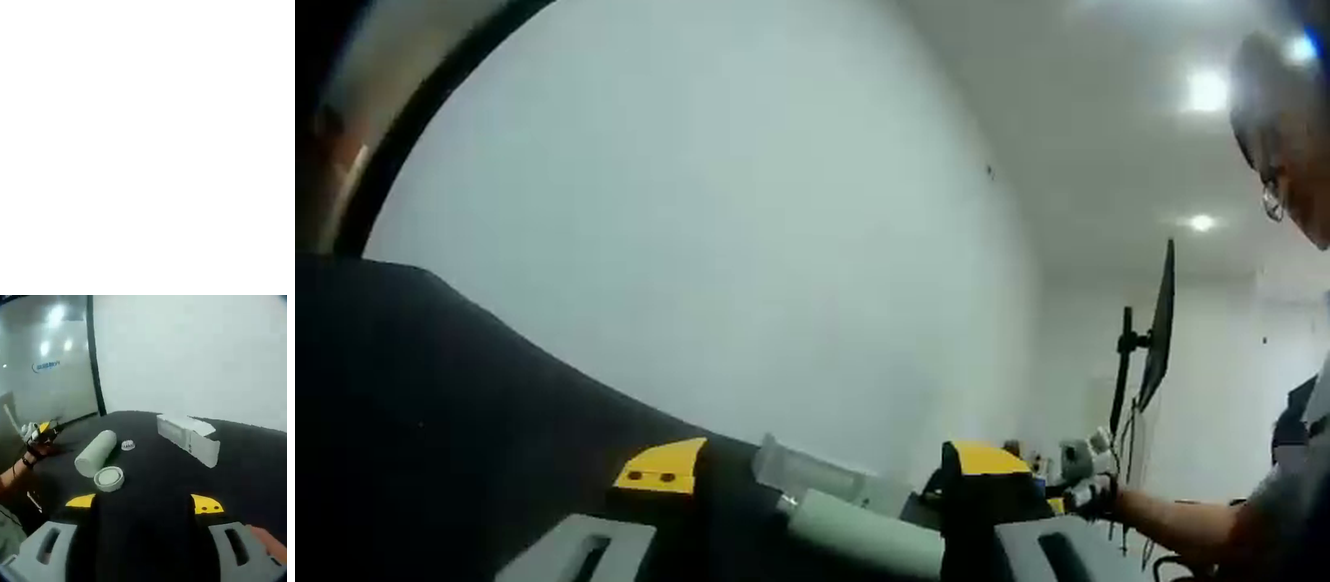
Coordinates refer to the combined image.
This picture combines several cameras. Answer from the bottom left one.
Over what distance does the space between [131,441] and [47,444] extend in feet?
1.08

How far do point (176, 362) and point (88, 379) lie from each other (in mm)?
772

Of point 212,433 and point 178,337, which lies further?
point 178,337

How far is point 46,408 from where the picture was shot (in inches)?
28.89

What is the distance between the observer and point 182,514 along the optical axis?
0.516 ft

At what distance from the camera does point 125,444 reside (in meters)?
0.37

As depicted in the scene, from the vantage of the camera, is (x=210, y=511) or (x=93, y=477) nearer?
(x=210, y=511)

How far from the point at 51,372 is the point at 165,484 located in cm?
106.0

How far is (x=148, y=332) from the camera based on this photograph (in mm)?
536

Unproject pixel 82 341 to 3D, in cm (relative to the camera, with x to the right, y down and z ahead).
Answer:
(-53.8, -85.7, 76.9)

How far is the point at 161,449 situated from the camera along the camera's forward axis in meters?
0.34

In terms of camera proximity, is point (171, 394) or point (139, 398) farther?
point (139, 398)

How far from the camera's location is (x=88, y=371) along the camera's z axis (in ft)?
3.00

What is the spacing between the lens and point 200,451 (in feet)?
0.85

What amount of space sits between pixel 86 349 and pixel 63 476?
42.61 inches

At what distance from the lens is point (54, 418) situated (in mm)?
801

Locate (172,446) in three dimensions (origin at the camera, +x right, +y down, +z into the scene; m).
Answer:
(0.081, 0.023, 0.348)

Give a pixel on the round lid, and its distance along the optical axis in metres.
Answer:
[109,478], 0.233 metres

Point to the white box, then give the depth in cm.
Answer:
[189,438], 28.9 cm
